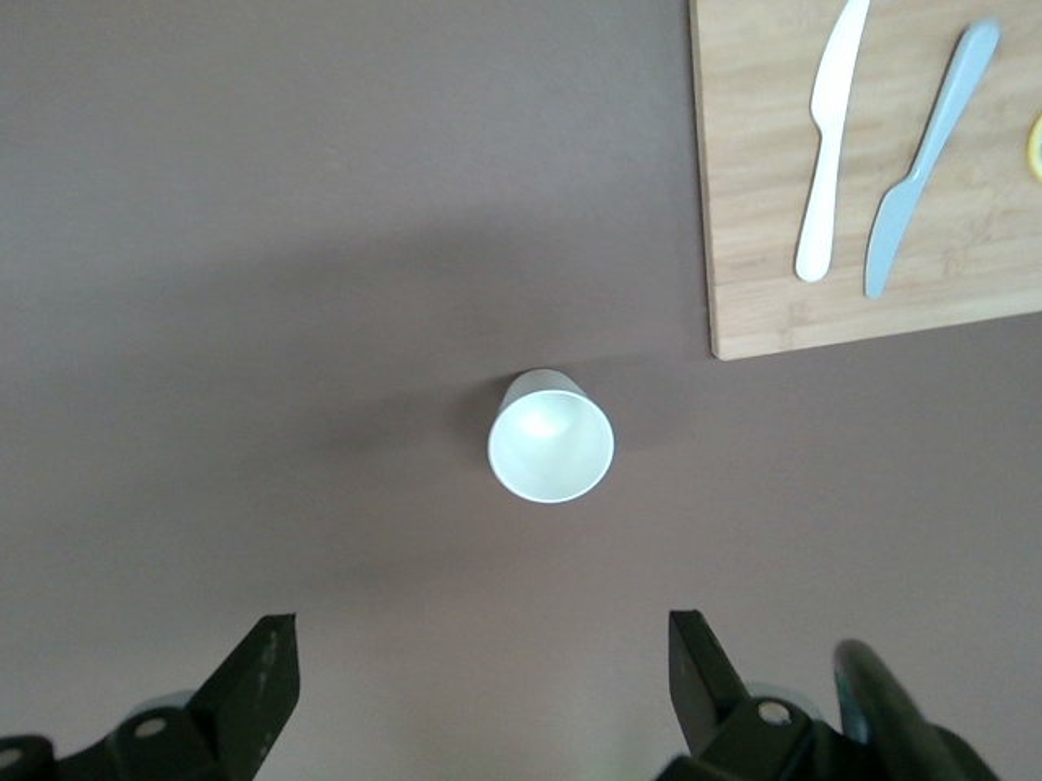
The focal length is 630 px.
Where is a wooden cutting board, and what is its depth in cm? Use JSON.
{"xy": [967, 264], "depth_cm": 43.1}
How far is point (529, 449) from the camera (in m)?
0.461
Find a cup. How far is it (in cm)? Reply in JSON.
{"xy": [551, 440], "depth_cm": 46.7}
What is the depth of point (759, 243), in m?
0.420
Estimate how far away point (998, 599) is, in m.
0.537
